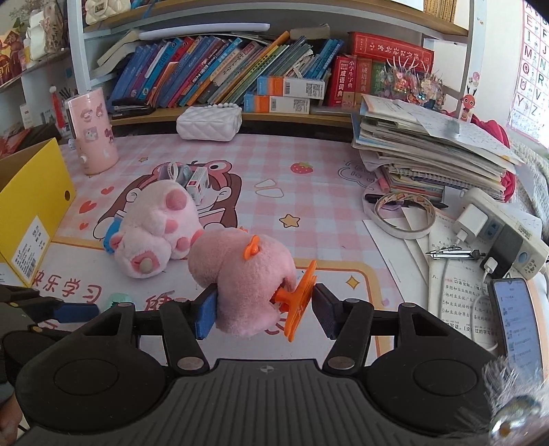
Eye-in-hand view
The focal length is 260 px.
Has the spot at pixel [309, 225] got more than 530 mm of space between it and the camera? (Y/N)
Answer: N
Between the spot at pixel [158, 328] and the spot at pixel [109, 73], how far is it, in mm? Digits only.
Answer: 748
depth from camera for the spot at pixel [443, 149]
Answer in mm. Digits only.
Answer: 288
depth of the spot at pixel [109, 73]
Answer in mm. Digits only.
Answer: 516
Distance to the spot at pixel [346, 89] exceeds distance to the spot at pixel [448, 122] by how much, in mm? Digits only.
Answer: 234
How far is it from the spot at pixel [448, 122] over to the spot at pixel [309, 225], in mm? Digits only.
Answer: 266
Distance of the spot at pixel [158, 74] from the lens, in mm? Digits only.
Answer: 521
